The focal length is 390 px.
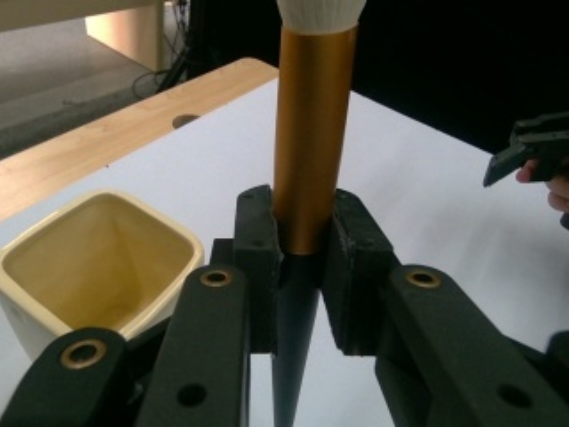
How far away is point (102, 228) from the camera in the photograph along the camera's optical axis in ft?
0.748

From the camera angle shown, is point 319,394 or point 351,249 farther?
point 319,394

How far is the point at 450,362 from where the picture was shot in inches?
2.17

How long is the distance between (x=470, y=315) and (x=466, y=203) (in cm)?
45.0

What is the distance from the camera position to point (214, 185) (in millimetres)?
406

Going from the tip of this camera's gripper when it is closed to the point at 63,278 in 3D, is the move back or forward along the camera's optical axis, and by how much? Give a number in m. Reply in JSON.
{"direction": "forward", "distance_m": 0.106}

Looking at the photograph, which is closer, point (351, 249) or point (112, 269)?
point (351, 249)

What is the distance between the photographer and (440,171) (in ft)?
1.681

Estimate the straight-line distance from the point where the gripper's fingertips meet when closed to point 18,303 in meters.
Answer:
0.131

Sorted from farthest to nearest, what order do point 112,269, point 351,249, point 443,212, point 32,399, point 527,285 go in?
1. point 443,212
2. point 527,285
3. point 112,269
4. point 351,249
5. point 32,399

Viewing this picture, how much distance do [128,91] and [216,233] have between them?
1615mm

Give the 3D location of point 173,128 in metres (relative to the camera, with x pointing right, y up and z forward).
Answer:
(-0.146, 0.110, 0.495)

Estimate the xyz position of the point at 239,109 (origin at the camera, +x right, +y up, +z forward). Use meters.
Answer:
(-0.062, 0.141, 0.520)

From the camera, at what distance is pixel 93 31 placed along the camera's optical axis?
2.023 metres

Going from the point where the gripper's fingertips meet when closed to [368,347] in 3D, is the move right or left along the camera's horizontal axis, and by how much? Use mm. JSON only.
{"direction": "right", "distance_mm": 17}

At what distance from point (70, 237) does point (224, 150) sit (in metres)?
0.261

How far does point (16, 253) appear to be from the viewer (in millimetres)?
180

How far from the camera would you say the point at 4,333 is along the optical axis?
25.2cm

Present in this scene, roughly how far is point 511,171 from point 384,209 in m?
0.132

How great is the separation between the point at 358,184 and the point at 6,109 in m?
1.607

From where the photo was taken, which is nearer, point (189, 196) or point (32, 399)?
point (32, 399)

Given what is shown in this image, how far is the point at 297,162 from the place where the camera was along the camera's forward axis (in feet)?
0.280

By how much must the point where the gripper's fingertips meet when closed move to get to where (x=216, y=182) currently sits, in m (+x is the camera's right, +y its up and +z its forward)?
(-0.075, 0.041, 0.297)

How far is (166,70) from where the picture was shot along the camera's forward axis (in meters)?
1.910

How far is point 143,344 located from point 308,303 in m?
0.046

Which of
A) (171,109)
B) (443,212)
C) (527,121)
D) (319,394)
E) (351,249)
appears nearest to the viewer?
(351,249)

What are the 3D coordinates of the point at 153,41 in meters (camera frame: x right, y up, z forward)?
(-0.632, 0.829, 1.814)
